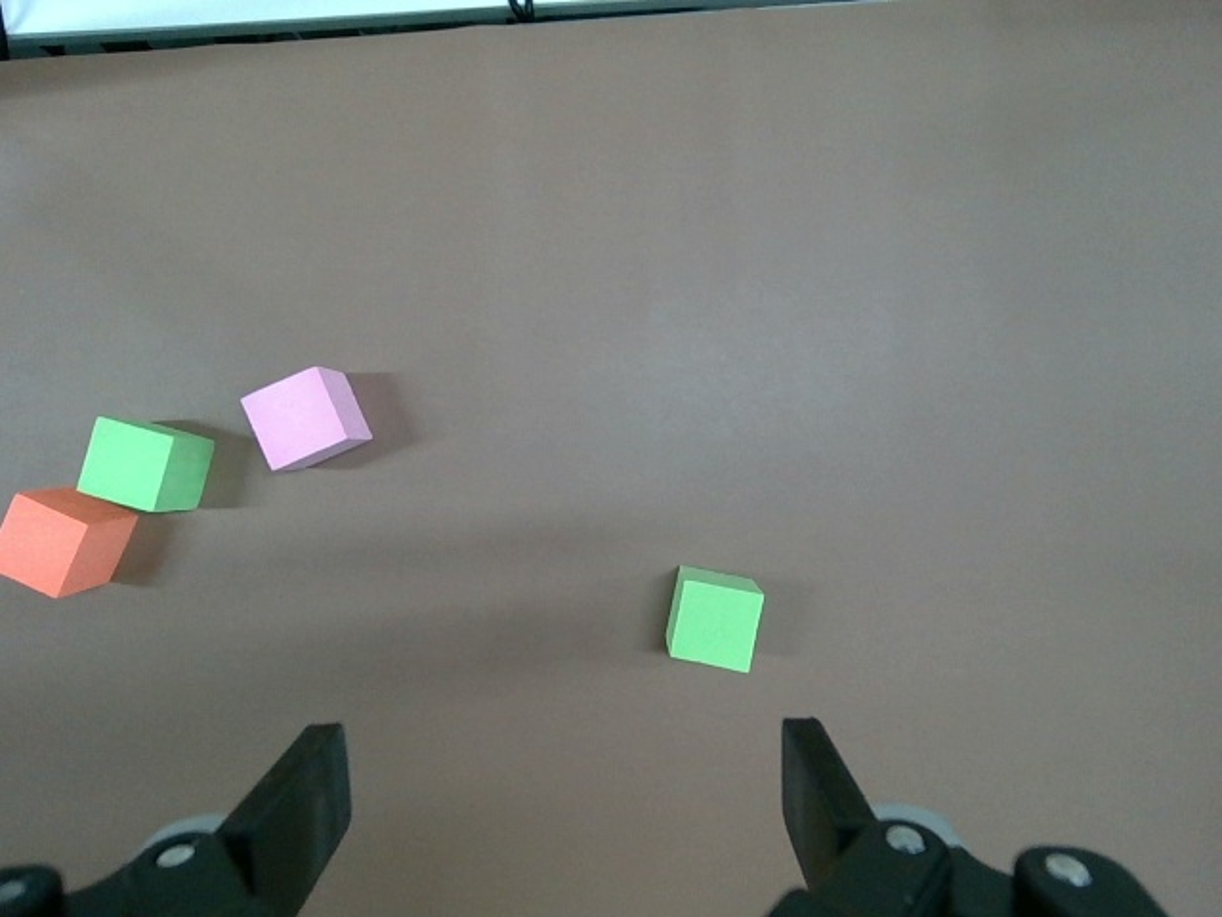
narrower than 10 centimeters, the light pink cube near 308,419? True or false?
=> True
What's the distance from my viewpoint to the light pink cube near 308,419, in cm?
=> Around 54.2 centimeters.
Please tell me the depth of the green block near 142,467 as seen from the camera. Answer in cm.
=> Looks like 54.6 centimeters.
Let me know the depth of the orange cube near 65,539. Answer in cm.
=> It's roughly 54.6 centimeters from the lens.
